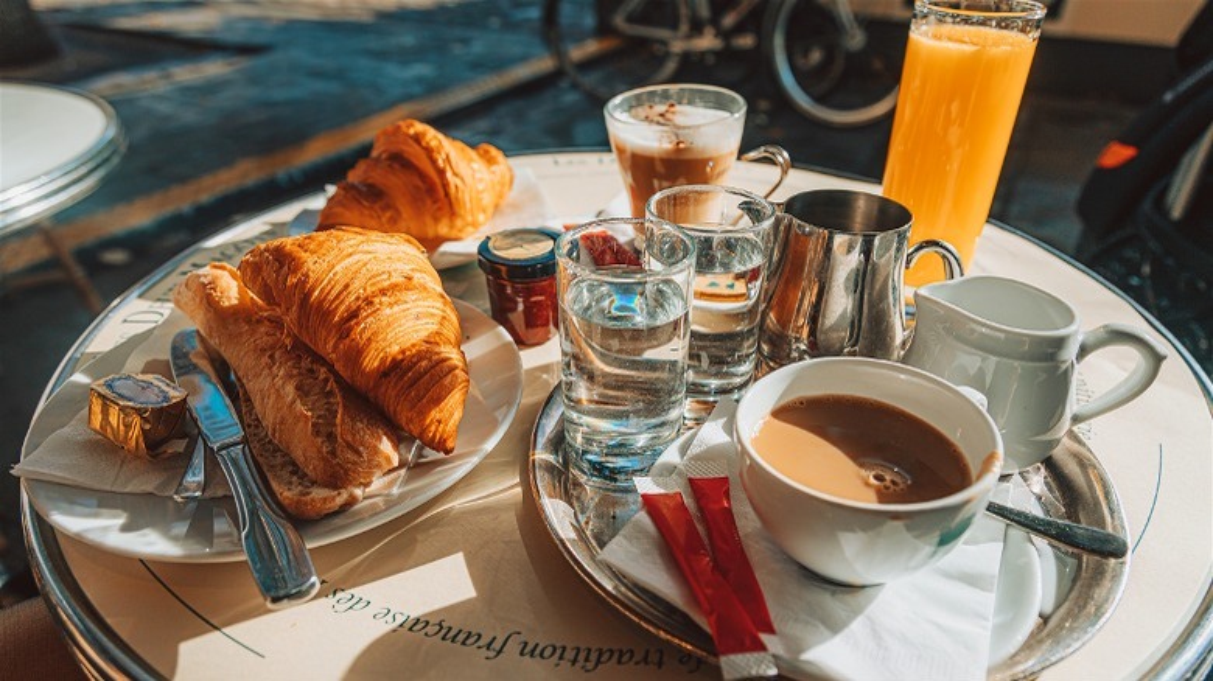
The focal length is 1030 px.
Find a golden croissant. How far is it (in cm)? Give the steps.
Location: (372, 321)
Edges: (282, 238), (462, 409)
Span in the image = sqrt((462 - 282)^2 + (409 - 238)^2) = 248 px
Real span: about 11.9 cm
Depth = focal length * real span / span in the image = 1030 * 11.9 / 248 = 49.4 cm
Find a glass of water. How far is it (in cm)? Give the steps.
Location: (622, 342)
Edges: (616, 485), (629, 218)
Span in the image = sqrt((629 - 616)^2 + (485 - 218)^2) = 267 px
Real span: about 11.4 cm
Depth = focal length * real span / span in the image = 1030 * 11.4 / 267 = 44.0 cm
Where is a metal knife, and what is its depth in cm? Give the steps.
Location: (248, 490)
Edges: (179, 331), (297, 602)
Span in the image = sqrt((297 - 179)^2 + (602 - 331)^2) = 296 px
Real span: about 11.7 cm
Depth = focal length * real span / span in the image = 1030 * 11.7 / 296 = 40.7 cm
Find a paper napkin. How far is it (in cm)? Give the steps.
Location: (100, 453)
Edges: (13, 468), (213, 457)
Span in the image = sqrt((213 - 13)^2 + (468 - 457)^2) = 200 px
Real span: about 8.5 cm
Depth = focal length * real span / span in the image = 1030 * 8.5 / 200 = 43.8 cm
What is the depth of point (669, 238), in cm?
44.4
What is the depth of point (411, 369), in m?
0.461
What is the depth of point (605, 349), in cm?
42.8
